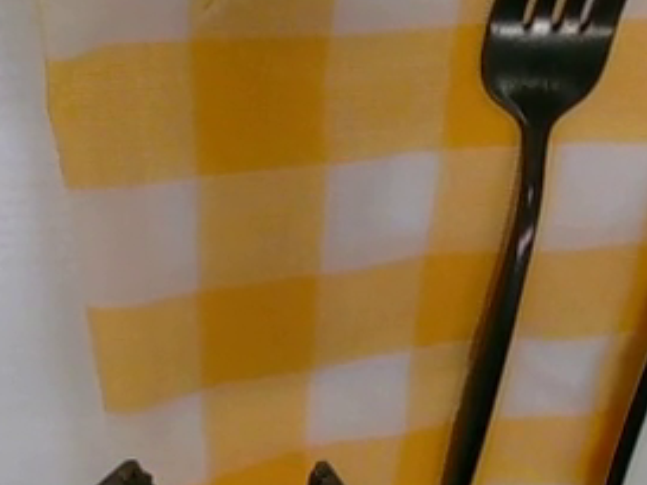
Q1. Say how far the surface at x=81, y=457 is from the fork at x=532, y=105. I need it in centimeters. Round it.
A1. About 13 centimeters

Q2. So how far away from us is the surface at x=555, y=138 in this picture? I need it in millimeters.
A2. About 204 millimeters

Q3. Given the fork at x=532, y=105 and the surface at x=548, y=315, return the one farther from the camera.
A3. The surface at x=548, y=315

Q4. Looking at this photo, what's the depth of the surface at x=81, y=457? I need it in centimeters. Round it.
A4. About 22 centimeters

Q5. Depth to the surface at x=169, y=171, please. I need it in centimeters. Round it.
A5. About 18 centimeters

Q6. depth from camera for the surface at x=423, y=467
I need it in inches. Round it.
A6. About 10 inches

